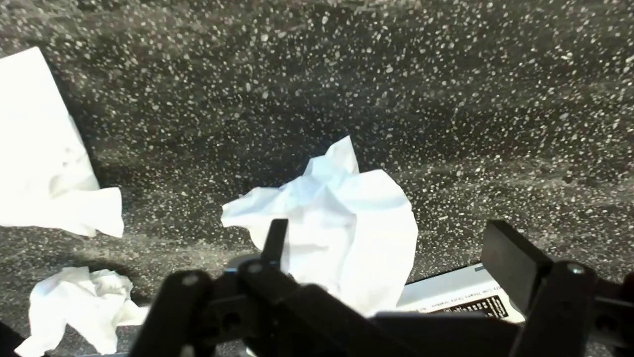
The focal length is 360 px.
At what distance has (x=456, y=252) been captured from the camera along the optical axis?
0.981 feet

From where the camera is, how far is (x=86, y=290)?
0.931 ft

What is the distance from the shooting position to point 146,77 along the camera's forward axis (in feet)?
0.64

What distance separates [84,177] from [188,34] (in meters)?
0.11

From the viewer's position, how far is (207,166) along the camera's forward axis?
0.24 metres

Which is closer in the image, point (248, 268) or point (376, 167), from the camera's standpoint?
point (248, 268)

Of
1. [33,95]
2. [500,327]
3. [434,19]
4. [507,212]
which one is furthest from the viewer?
[507,212]

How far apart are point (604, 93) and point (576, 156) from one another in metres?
0.04

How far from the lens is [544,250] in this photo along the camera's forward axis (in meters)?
0.29

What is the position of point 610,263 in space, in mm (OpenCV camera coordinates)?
(245, 69, 305)

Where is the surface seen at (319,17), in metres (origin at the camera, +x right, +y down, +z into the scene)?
(0.001, -0.077, 0.172)

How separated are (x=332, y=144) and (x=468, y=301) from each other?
184mm

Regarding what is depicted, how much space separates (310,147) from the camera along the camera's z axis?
22.6 centimetres

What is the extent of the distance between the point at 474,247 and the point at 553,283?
200 mm

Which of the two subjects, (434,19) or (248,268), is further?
(434,19)

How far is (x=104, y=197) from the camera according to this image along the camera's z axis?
0.22 metres

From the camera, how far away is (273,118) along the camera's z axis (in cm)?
21.2
